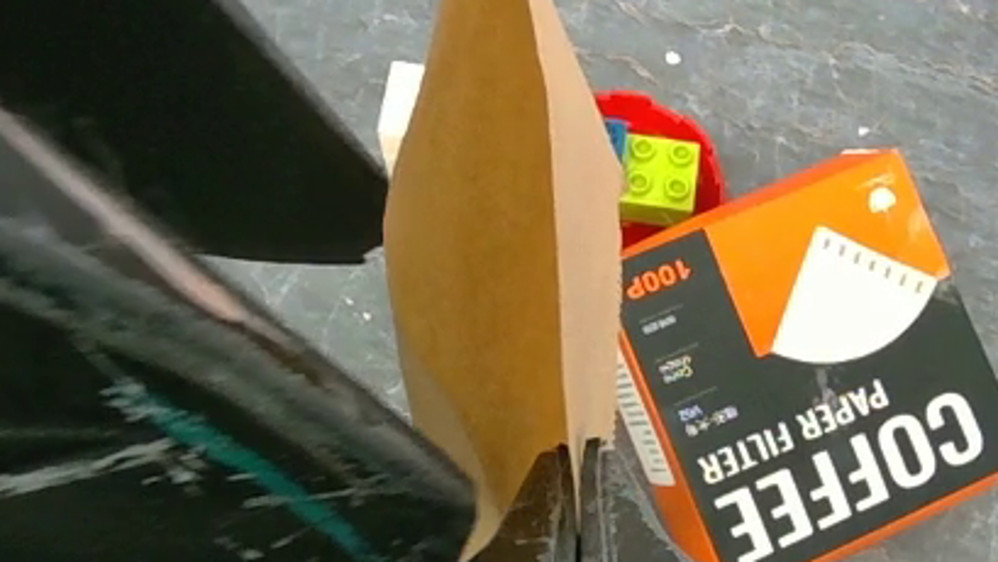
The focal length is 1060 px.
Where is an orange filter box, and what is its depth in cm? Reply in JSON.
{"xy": [816, 416], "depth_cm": 39.5}
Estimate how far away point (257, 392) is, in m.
0.081
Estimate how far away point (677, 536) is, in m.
0.412
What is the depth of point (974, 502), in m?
0.456
